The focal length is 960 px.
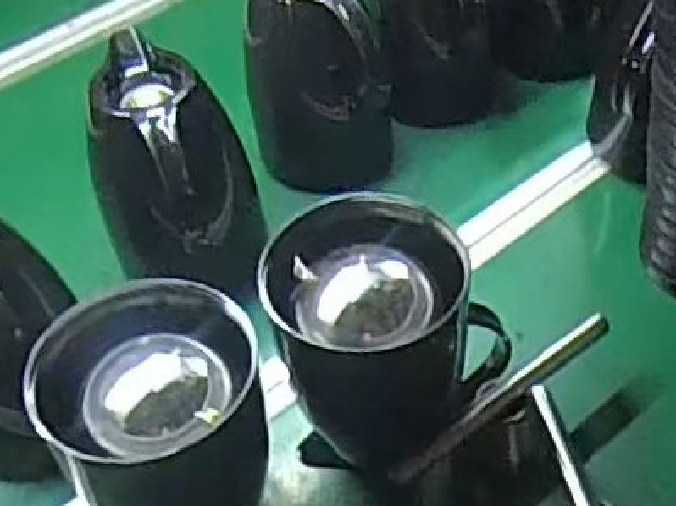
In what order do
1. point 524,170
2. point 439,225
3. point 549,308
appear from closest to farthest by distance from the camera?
point 439,225
point 549,308
point 524,170

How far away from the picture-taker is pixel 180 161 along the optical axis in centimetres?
70.5

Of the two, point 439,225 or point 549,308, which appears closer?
point 439,225

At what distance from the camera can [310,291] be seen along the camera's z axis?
0.619 metres

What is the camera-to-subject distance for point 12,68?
111.5 centimetres

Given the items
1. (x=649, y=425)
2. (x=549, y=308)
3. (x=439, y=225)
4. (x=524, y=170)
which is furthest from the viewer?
(x=524, y=170)

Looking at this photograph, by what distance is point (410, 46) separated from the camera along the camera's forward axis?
908 mm

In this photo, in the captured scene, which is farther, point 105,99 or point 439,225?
point 105,99

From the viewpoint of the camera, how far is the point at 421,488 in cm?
70.1

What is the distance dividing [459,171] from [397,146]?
0.246ft

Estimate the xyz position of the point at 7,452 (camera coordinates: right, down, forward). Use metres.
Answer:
(-0.237, 0.145, 0.714)

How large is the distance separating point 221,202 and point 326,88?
6.54 inches

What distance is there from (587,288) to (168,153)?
0.359 m

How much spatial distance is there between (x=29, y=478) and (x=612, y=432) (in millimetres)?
433

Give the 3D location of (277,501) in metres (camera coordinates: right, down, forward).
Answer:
(-0.044, 0.182, 0.700)

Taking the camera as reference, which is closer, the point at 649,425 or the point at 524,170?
the point at 649,425

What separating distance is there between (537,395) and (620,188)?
29.5cm

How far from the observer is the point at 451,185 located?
2.906ft

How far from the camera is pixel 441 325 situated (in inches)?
23.37

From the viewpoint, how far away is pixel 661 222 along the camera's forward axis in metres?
0.781

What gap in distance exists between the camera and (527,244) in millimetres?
823

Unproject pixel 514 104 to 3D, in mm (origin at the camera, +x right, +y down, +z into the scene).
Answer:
(179, -151, 969)

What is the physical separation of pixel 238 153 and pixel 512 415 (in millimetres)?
310
